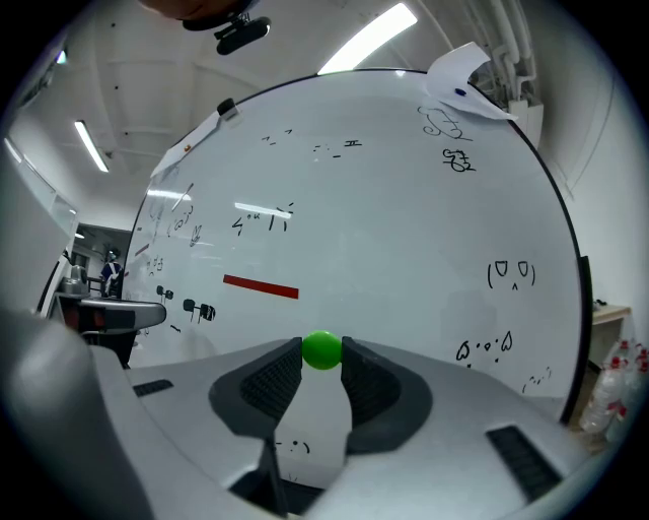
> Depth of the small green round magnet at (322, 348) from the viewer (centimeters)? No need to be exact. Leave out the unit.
11
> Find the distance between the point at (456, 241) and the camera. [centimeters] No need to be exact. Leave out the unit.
13
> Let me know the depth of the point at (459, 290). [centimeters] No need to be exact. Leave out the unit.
12
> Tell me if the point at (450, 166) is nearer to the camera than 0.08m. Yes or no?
no
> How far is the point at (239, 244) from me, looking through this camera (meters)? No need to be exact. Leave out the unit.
0.18
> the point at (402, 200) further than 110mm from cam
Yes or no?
yes
